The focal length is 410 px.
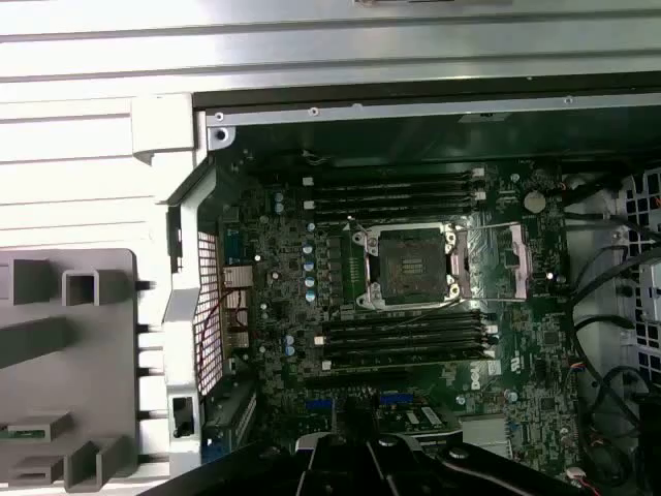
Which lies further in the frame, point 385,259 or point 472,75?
point 472,75

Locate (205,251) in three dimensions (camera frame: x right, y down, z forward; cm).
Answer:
(-8.8, -0.1, 29.1)

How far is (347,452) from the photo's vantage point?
103 millimetres

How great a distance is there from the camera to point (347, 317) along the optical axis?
361mm

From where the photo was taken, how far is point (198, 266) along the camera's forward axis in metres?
0.23

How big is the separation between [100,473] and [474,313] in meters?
0.34

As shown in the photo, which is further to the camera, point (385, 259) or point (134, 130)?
point (385, 259)

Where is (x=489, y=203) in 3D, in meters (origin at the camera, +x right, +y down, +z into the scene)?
(0.144, -0.046, 0.368)

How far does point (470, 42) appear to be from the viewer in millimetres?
385

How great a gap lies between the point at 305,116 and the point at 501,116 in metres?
0.11

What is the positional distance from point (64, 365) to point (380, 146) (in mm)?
339

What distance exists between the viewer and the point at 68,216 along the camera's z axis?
1.245 feet

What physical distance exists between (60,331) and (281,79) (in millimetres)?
307

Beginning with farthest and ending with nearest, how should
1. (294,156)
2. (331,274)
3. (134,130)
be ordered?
(331,274) > (294,156) > (134,130)

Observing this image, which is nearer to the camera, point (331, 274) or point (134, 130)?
point (134, 130)

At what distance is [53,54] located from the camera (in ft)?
1.25

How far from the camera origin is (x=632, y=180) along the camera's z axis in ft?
1.21

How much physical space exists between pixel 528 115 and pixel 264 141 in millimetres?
157

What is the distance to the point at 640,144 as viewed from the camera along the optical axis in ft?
1.10

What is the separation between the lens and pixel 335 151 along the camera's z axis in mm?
311

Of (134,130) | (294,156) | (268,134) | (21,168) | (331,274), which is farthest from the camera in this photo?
(21,168)

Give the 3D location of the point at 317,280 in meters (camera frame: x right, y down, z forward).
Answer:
(-0.010, 0.024, 0.362)

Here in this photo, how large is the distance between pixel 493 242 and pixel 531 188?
0.196 feet
